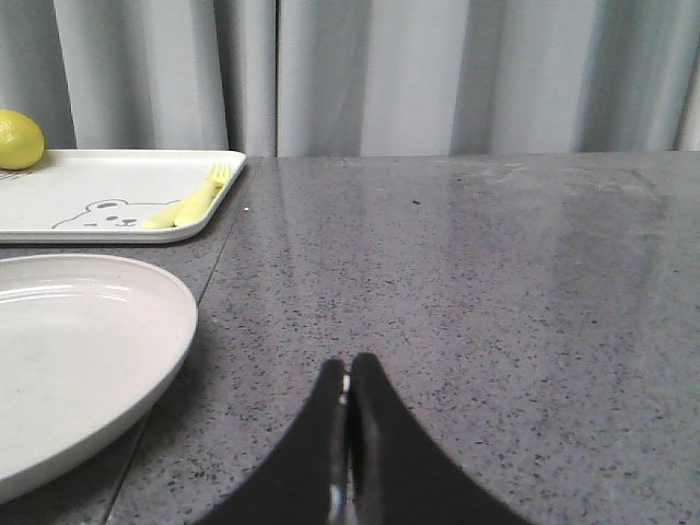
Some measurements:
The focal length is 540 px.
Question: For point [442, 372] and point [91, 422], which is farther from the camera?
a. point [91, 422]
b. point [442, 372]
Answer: b.

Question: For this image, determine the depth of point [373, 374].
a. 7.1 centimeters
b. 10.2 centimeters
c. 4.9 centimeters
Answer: b.

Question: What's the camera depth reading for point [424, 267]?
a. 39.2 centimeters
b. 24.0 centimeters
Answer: a.

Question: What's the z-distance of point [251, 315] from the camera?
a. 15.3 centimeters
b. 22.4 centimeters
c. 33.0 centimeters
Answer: c.

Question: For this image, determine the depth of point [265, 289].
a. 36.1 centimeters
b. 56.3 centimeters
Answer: a.

